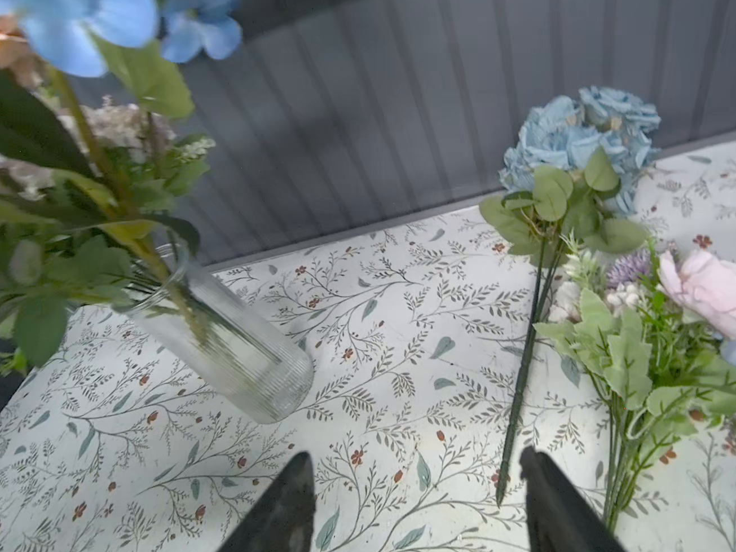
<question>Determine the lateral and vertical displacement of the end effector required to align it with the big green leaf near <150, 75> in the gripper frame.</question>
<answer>167 mm to the left and 75 mm up</answer>
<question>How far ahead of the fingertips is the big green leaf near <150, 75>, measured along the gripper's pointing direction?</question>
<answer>Approx. 201 mm</answer>
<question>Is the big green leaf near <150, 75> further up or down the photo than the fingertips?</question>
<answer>Up</answer>
